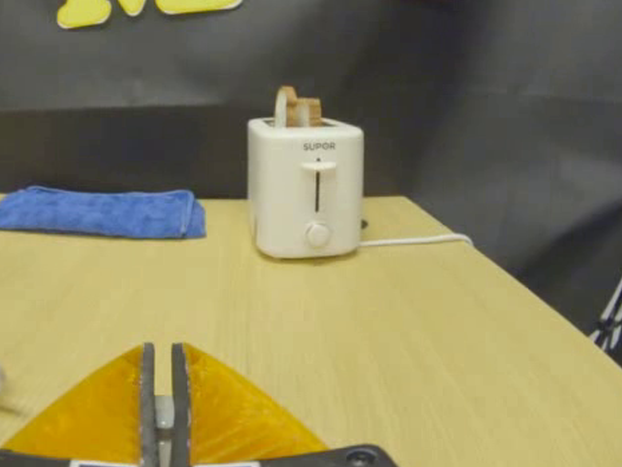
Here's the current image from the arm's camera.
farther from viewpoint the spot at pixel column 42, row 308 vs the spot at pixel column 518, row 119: the spot at pixel column 518, row 119
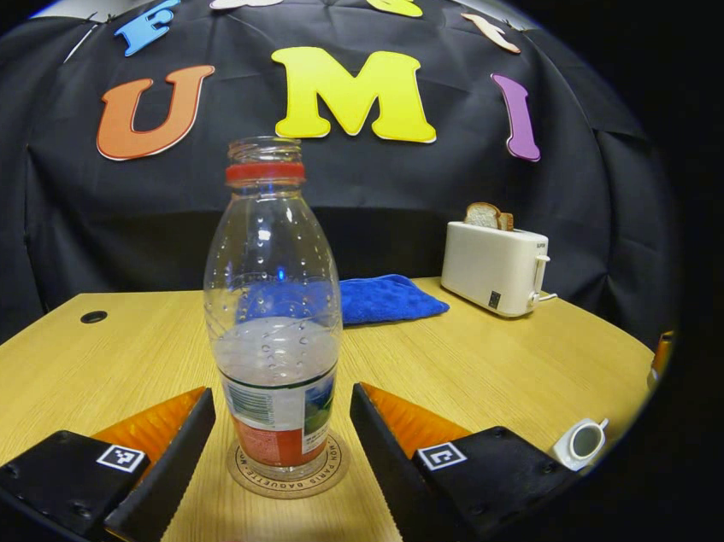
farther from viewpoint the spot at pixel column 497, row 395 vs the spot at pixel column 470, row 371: the spot at pixel column 470, row 371
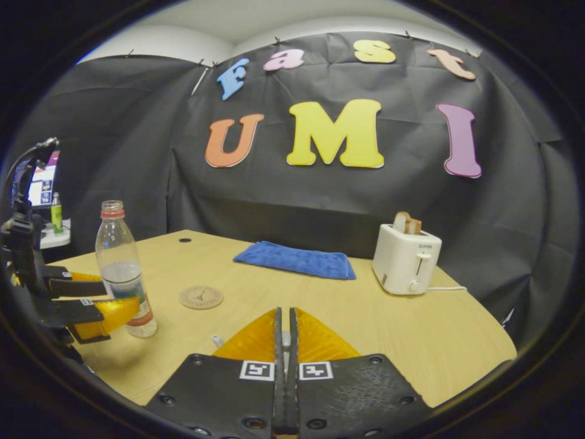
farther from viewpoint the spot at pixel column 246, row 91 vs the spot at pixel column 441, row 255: the spot at pixel column 246, row 91
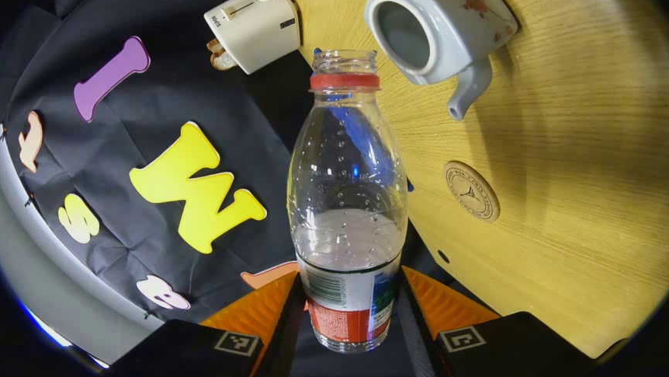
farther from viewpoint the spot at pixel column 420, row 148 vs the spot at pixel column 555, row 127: the spot at pixel column 420, row 148
